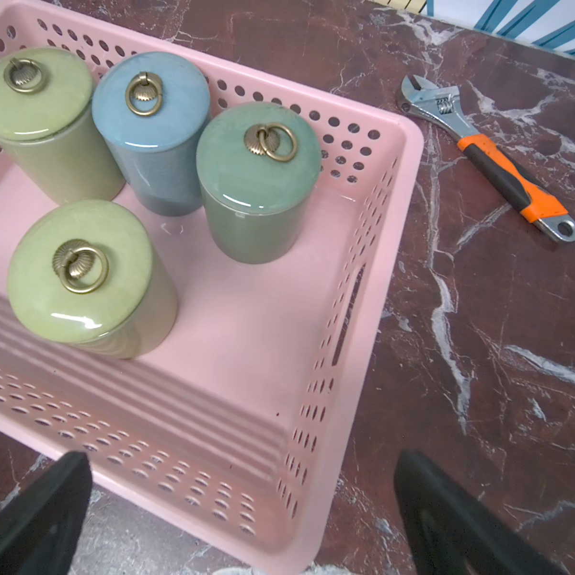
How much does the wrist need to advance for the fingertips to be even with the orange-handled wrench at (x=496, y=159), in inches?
about 9.7 inches
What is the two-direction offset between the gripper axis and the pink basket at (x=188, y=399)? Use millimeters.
41 millimeters to the left and 91 millimeters down
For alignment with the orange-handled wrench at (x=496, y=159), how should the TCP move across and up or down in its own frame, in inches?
9.0 inches to the right and 2.0 inches up
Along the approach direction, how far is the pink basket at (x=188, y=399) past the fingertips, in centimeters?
about 11.6 centimeters
